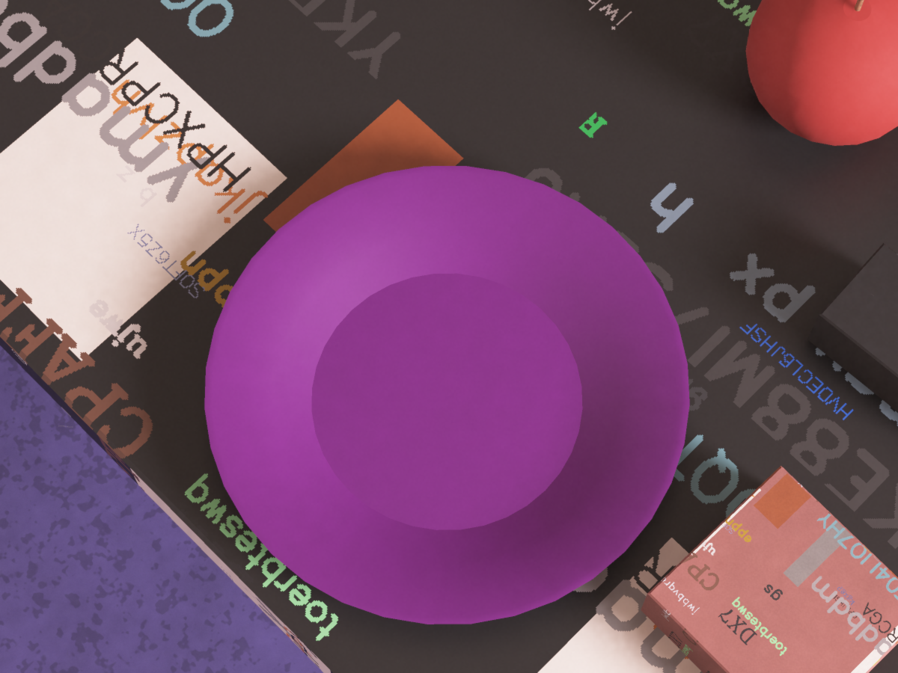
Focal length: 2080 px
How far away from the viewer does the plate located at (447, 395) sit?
857 mm
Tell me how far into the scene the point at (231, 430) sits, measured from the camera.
837 mm
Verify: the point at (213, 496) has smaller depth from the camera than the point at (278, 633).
yes
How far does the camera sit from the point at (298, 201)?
891 mm
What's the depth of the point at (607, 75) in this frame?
912 mm
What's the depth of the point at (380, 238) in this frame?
873 mm
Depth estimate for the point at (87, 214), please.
889 mm
